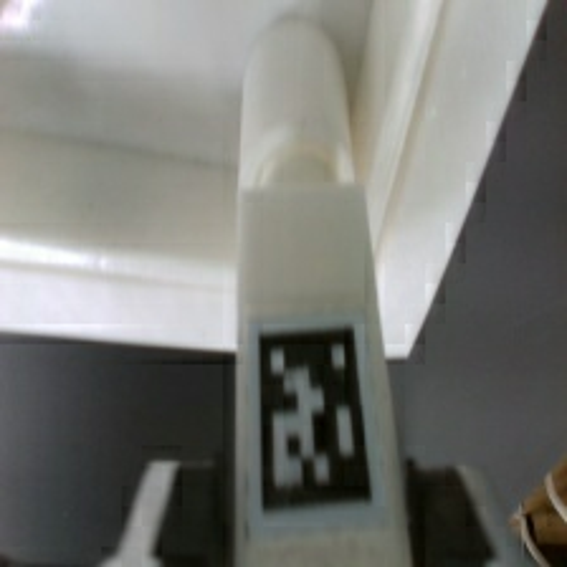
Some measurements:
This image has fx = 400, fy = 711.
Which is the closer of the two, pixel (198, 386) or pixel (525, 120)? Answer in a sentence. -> Pixel (525, 120) is the nearer one.
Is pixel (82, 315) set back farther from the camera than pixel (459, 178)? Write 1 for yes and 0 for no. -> 1
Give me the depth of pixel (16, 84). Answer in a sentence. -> The camera is 0.124 meters from pixel (16, 84).
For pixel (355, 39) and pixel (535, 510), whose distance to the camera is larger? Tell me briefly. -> Pixel (535, 510), I'd say.
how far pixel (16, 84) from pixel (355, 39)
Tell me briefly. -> Just about 0.104 meters.
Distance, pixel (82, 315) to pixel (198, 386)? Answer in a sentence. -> It comes to 0.086 meters.
